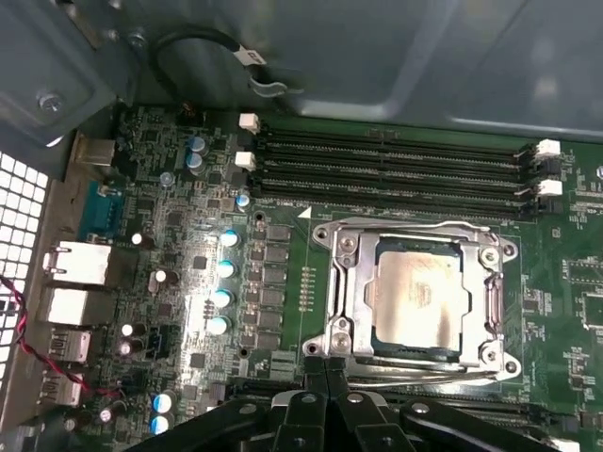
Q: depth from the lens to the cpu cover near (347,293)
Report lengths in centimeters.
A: approximately 17.7 centimeters
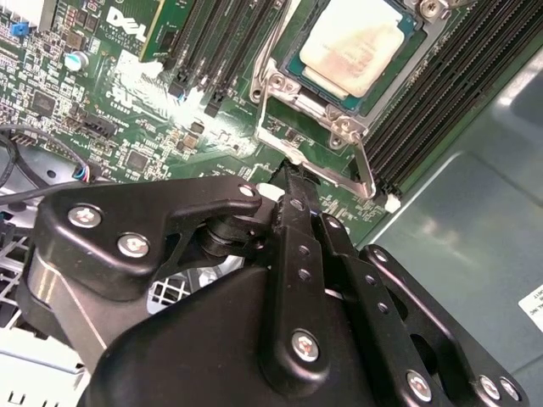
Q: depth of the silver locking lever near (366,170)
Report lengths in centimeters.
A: approximately 19.7 centimeters
